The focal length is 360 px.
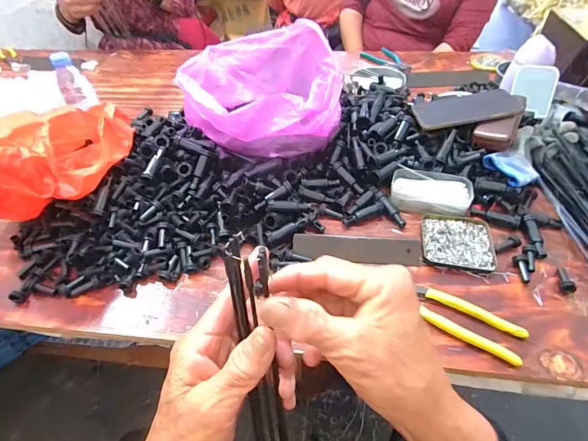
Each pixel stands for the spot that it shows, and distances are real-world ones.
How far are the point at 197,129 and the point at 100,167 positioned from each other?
0.161m

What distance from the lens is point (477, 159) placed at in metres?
0.583

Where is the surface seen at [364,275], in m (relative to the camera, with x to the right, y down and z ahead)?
(0.043, 0.034, 0.221)

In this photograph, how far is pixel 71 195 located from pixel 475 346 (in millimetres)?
564

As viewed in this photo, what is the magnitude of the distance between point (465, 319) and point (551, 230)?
0.226 m

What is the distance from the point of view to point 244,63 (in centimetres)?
61.8

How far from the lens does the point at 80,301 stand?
48.4cm

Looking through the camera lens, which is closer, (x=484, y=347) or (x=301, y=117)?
(x=484, y=347)

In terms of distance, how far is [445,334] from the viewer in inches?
17.04

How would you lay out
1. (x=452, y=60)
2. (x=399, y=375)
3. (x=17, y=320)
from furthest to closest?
1. (x=452, y=60)
2. (x=17, y=320)
3. (x=399, y=375)

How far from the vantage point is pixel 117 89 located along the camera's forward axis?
92.3cm

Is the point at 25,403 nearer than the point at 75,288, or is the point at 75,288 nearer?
the point at 75,288

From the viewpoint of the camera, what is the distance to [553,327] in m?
0.428

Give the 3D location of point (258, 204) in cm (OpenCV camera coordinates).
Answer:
(-5.5, -2.5, 55.1)

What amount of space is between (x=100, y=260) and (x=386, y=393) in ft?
1.457

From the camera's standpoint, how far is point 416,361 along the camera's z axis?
0.202m

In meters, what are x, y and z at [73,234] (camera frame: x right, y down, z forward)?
(-0.323, 0.021, 0.527)

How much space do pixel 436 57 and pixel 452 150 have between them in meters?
0.496

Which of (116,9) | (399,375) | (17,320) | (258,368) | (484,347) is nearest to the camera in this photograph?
(399,375)

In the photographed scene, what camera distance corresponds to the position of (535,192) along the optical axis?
1.866 ft

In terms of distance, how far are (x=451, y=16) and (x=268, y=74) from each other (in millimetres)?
762

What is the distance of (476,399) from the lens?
3.521 ft

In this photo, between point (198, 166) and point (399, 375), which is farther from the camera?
point (198, 166)
